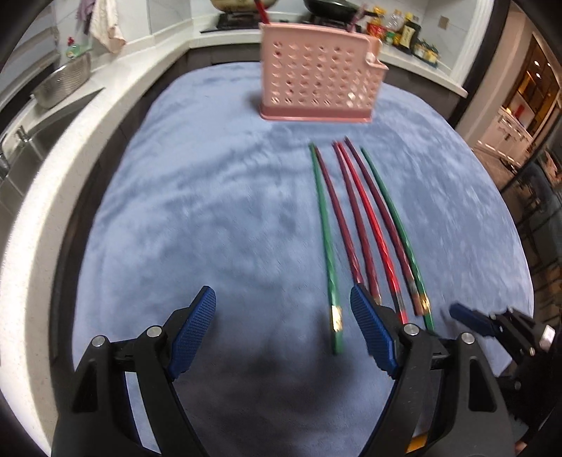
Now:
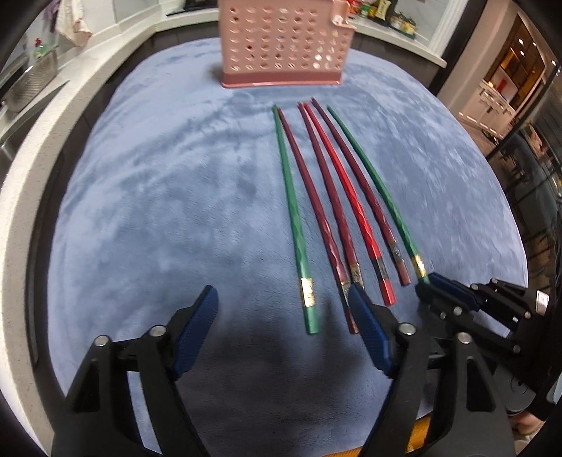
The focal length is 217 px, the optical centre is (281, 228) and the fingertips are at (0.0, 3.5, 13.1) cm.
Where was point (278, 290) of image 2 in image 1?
[311, 315]
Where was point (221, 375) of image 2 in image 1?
[255, 387]
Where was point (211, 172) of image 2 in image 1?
[255, 205]
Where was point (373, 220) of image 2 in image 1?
[395, 257]
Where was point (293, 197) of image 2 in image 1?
[328, 234]
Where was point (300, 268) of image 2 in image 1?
[331, 297]
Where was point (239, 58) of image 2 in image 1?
[279, 92]
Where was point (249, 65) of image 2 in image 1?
[288, 99]
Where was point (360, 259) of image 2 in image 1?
[381, 292]
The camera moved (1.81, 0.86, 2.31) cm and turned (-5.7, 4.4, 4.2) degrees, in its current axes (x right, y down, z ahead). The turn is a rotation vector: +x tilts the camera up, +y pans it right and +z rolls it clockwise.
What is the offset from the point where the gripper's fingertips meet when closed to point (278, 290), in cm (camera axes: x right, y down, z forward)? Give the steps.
In image 1: (311, 315)
Lens distortion: too large to triangulate
Estimated depth ≈ 14.5 cm
Right of the camera ≈ -0.2 cm
Down from the camera ≈ 4.3 cm
From the fingertips = (right, down, depth) − fingertips = (-0.2, 4.3, 14.5) − (0.0, 3.5, 13.1) = (-0.2, 0.8, 1.4) cm
Between the fingers? maybe
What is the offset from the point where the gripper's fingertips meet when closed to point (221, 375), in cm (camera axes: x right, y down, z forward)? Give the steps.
In image 1: (255, 387)
Lens distortion: too large to triangulate
Estimated depth ≈ 11.6 cm
Right of the camera ≈ -4.0 cm
Down from the camera ≈ 9.8 cm
From the fingertips = (right, down, depth) − fingertips = (-4.0, 9.8, 11.6) − (0.0, 3.5, 13.1) = (-4.0, 6.3, -1.5) cm
Between the fingers? no
